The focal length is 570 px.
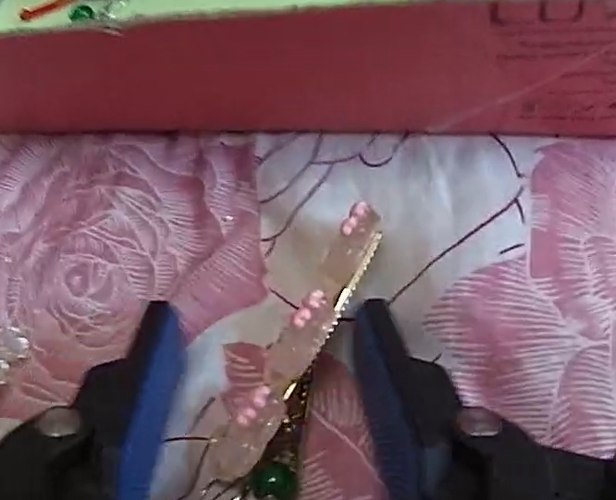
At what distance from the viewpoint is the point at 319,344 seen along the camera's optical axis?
4.54 inches

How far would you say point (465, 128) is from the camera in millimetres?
137

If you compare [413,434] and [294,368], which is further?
[294,368]

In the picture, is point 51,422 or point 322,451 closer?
point 51,422

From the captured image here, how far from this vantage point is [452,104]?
12.9 cm

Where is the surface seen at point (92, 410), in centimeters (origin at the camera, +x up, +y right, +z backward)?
(-2.7, -3.4, -8.4)

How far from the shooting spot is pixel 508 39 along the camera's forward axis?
106 mm

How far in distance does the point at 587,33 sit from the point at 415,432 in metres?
0.09

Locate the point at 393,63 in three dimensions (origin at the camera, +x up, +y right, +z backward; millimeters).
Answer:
(40, 19, -118)

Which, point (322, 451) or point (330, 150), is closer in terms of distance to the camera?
point (322, 451)

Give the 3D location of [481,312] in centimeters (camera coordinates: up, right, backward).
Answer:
(-1.4, 3.6, -11.4)

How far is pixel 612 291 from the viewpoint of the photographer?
4.43 inches

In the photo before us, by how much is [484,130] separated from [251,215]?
0.06 m

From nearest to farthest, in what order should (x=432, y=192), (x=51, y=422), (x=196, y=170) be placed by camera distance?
(x=51, y=422), (x=432, y=192), (x=196, y=170)

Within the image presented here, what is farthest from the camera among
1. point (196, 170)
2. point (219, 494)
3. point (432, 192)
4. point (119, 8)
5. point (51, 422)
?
point (119, 8)

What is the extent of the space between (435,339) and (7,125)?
0.15 metres

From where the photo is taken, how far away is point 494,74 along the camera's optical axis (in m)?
0.12

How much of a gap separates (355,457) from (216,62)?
0.09 meters

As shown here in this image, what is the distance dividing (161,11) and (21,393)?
0.14m

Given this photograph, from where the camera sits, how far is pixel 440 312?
116mm

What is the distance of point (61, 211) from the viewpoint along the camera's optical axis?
0.16 metres

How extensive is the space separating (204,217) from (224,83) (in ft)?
0.12

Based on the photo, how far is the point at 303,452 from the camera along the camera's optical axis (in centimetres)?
11.0
